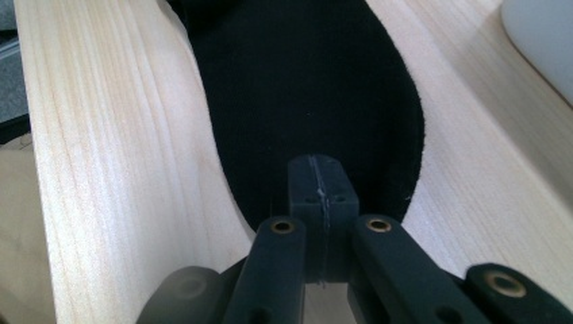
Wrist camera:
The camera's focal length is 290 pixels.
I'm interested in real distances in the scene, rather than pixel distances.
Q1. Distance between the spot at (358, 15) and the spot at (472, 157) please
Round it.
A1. 8 cm

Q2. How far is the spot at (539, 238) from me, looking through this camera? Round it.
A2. 10 cm

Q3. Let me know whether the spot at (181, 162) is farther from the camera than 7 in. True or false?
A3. False

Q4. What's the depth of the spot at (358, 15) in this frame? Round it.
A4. 13 cm

